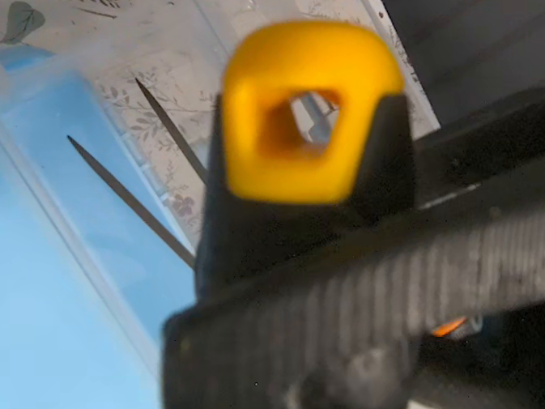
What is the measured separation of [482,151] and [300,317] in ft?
0.199

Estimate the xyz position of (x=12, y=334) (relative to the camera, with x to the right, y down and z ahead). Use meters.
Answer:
(-0.122, 0.057, 0.266)

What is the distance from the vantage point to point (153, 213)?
246 mm

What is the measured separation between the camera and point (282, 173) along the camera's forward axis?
0.065 m

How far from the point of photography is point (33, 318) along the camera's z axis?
273mm

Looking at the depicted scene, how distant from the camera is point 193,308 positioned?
0.210 ft

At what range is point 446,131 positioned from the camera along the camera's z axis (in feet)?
0.347

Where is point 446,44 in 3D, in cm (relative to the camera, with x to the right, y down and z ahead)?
(20.0, -17.1, 61.3)

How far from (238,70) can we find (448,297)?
0.114 ft

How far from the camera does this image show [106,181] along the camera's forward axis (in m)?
0.237

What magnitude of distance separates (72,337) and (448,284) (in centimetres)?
26.0

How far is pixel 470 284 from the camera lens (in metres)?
0.055

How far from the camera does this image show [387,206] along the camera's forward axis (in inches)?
2.67
